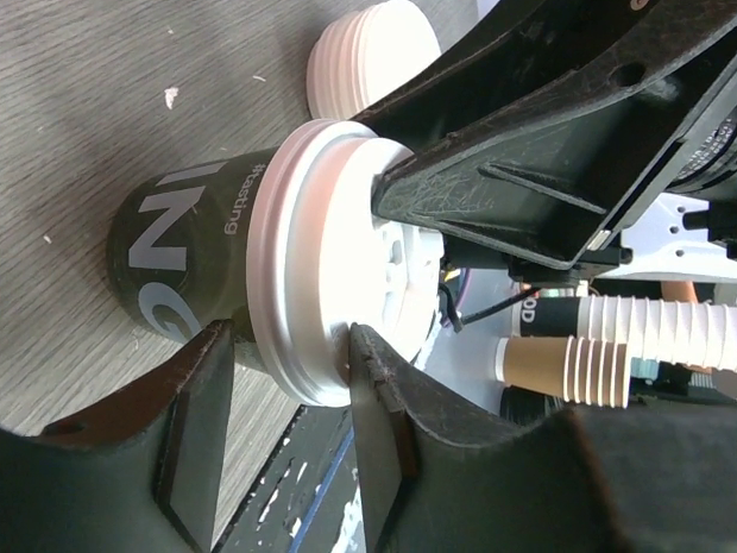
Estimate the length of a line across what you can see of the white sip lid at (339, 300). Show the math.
True size ≈ 8.6 cm
Edge pixels: (329, 406), (357, 123)
Apparent size = √((357 − 329)² + (406 − 123)²) = 284 px
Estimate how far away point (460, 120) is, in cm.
19.4
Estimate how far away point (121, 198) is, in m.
0.201
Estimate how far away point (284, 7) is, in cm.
28.4
